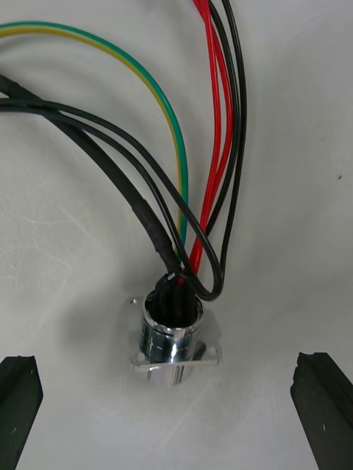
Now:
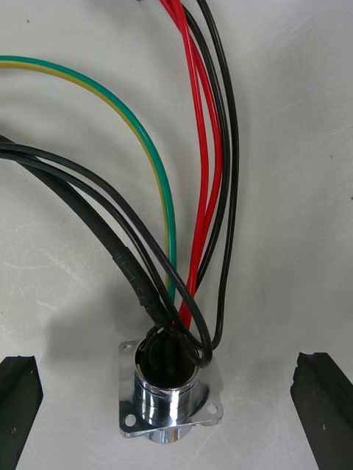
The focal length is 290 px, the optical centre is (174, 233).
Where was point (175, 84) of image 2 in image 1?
[193, 62]
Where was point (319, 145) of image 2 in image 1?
[316, 128]
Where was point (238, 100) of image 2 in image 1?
[248, 82]
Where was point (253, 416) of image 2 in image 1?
[243, 376]
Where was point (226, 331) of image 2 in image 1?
[224, 294]
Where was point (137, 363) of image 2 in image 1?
[146, 308]
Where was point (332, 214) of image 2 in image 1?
[324, 191]
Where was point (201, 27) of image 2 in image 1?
[220, 13]
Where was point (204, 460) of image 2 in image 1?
[196, 416]
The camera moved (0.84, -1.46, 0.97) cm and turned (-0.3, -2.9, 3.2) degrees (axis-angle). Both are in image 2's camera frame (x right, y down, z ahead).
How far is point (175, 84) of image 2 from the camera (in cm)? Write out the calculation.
In image 1: (193, 62)
Lens distortion: small
With the camera's turn undone = (193, 62) rotated by (0.3, 2.9, -3.2) degrees = (198, 58)
Parallax in y = 58 - 84 = -26 px
Pixels from centre = 58 - 233 = -175 px
Depth = (focal length · move down - pixels from centre · move ahead) / parallax = (290 · (-1.46) - (-175) · 0.97) / (-26) = (-423.4 - (-169.75)) / (-26) = -253.65 / (-26) = 9.8 cm
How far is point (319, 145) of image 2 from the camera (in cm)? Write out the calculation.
In image 1: (316, 128)
Lens distortion: small
With the camera's turn undone = (316, 128) rotated by (0.3, 2.9, -3.2) degrees = (329, 115)
Parallax in y = 115 - 145 = -30 px
Pixels from centre = 115 - 233 = -118 px
Depth = (focal length · move down - pixels from centre · move ahead) / parallax = (290 · (-1.46) - (-118) · 0.97) / (-30) = (-423.4 - (-114.46)) / (-30) = -308.94 / (-30) = 10.3 cm
